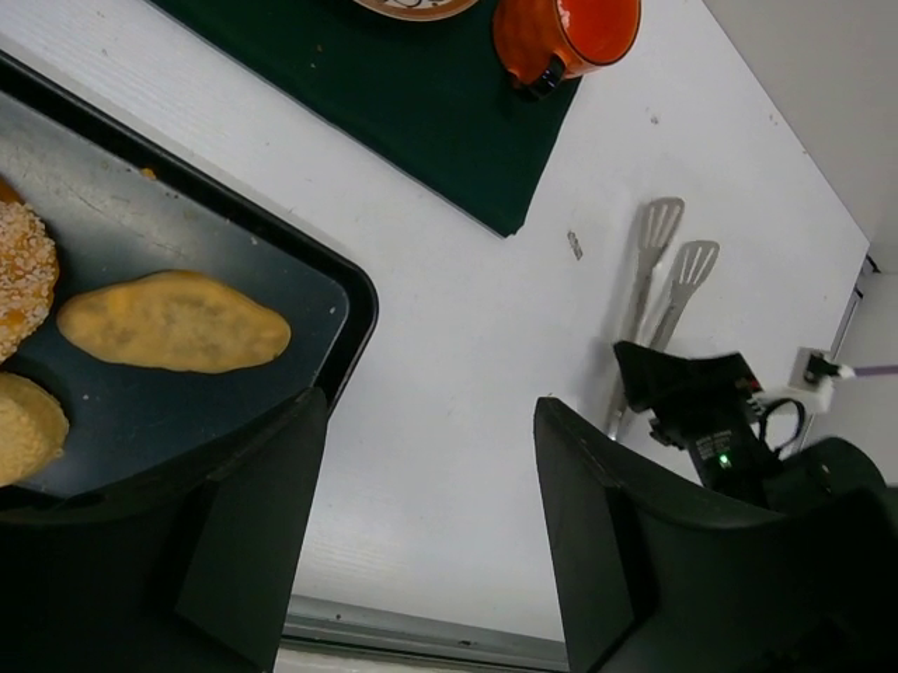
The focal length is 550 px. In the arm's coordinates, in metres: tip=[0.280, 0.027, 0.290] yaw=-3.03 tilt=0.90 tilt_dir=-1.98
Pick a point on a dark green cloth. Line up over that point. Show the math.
Dark green cloth: at (423, 91)
Where the gripper would land: (243, 325)
Gap right in the image ~ 0.145 m
Gap up in the image ~ 0.172 m
Image right, in the arm's axes = (cos(yaw), sin(yaw)) = (cos(-3.03), sin(-3.03)) = (-0.994, -0.111)
Image up, in the arm's axes = (-sin(yaw), cos(yaw)) = (0.111, -0.994)
Move = gap right * image right + gap up * image up = 0.145 * (-0.994, -0.111) + 0.172 * (0.111, -0.994) = (-0.125, -0.187) m
Target = tip + move = (0.280, 0.027) + (-0.125, -0.187) = (0.155, -0.160) m
Length of the move = sqrt((-0.125)**2 + (-0.187)**2) = 0.225 m
Lined up before the move (within 0.02 m)? 0.225 >= 0.02, so no
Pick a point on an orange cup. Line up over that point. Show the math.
Orange cup: at (550, 41)
Where the gripper would land: (243, 325)
Gap right in the image ~ 0.216 m
Gap up in the image ~ 0.201 m
Image right, in the arm's axes = (cos(yaw), sin(yaw)) = (cos(-3.03), sin(-3.03)) = (-0.994, -0.111)
Image up, in the arm's axes = (-sin(yaw), cos(yaw)) = (0.111, -0.994)
Move = gap right * image right + gap up * image up = 0.216 * (-0.994, -0.111) + 0.201 * (0.111, -0.994) = (-0.192, -0.224) m
Target = tip + move = (0.280, 0.027) + (-0.192, -0.224) = (0.088, -0.197) m
Length of the move = sqrt((-0.192)**2 + (-0.224)**2) = 0.295 m
Lined up before the move (within 0.02 m)? 0.295 >= 0.02, so no
